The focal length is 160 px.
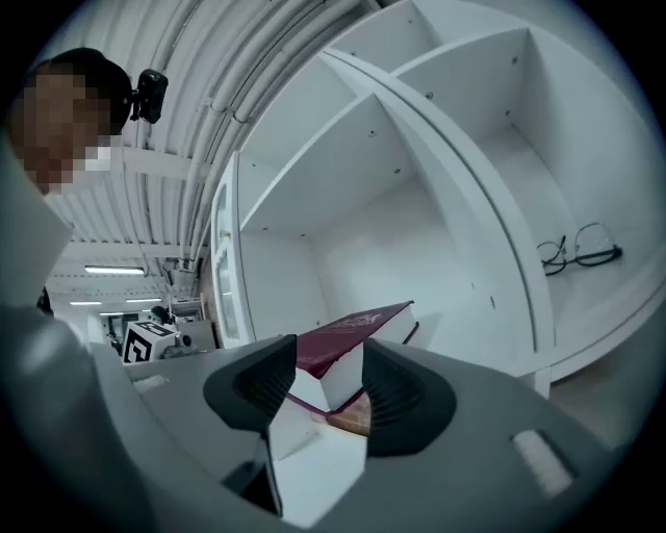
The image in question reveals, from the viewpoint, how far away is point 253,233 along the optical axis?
37.8 centimetres

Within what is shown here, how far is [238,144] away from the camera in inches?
34.91

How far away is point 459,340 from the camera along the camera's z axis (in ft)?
0.845

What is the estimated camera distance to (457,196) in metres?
0.112

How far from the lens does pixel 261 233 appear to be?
0.392 metres

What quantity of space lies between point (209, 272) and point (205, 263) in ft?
1.569

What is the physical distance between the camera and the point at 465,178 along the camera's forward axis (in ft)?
0.292

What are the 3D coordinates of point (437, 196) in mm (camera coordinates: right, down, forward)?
(166, -107, 212)

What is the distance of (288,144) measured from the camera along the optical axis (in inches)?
17.65

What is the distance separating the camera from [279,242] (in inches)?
17.16

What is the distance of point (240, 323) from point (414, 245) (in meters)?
0.418

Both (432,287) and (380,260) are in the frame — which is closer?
(432,287)

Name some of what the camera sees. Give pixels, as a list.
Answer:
- book (349, 332)
- eyeglasses (578, 252)

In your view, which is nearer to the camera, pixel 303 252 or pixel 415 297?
pixel 415 297

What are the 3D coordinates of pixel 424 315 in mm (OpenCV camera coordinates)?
(199, 114, 307)

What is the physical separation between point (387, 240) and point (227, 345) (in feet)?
1.903

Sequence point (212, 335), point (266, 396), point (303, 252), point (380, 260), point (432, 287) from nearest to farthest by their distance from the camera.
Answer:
point (266, 396) < point (432, 287) < point (380, 260) < point (303, 252) < point (212, 335)

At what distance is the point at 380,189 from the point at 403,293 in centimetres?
24.9
